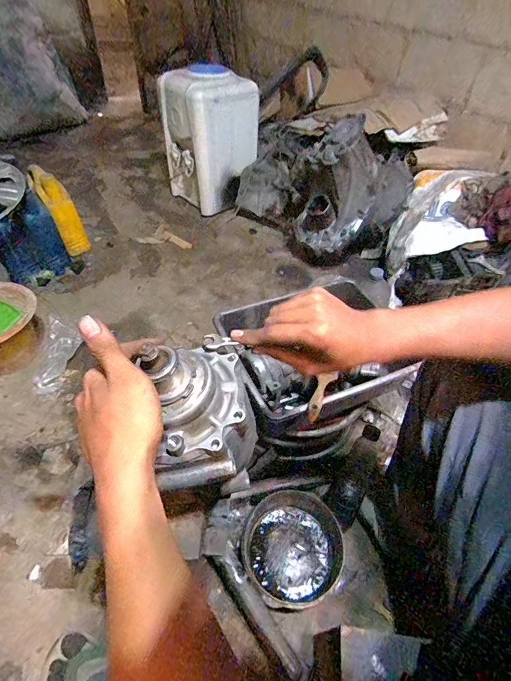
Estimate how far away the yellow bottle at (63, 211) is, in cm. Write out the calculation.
Endpoints: (34, 164), (85, 253)
Real size ≈ 37.2 cm
Apparent size = sqrt((85 - 34)^2 + (253 - 164)^2) = 103 px
Focal length ≈ 350 px
Depth = focal length * real size / apparent size = 350 * 37.2 / 103 = 126.4 cm
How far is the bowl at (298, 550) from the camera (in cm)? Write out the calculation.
Endpoints: (292, 489), (292, 610)
Real size ≈ 23.9 cm
Apparent size = 610 - 489 = 121 px
Depth = focal length * real size / apparent size = 350 * 23.9 / 121 = 69.1 cm
